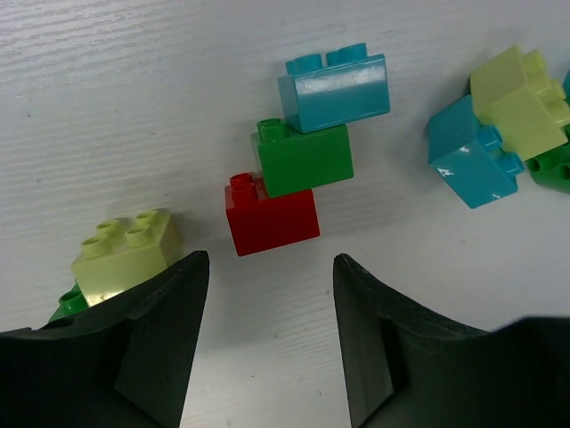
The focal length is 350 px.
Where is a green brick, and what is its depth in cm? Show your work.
Position in the image: (303, 158)
Opposite edges: (260, 161), (349, 141)
Span in the image = sqrt((349 - 260)^2 + (161 - 141)^2) = 91 px
Actual span ≈ 3.1 cm
Depth = focal length * actual span / span in the image = 350 * 3.1 / 91 = 11.9 cm
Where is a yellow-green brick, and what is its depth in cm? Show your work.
Position in the image: (126, 249)
Opposite edges: (74, 275), (175, 227)
Span in the image = sqrt((175 - 74)^2 + (275 - 227)^2) = 112 px
Actual span ≈ 4.0 cm
Depth = focal length * actual span / span in the image = 350 * 4.0 / 112 = 12.5 cm
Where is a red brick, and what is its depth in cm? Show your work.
Position in the image: (272, 217)
Opposite edges: (227, 218), (312, 197)
Span in the image = sqrt((312 - 227)^2 + (218 - 197)^2) = 88 px
Actual span ≈ 3.2 cm
Depth = focal length * actual span / span in the image = 350 * 3.2 / 88 = 12.7 cm
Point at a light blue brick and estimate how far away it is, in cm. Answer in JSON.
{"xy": [337, 87], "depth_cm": 11.3}
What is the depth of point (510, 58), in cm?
13.5
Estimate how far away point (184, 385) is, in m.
0.12
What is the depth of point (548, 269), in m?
0.20
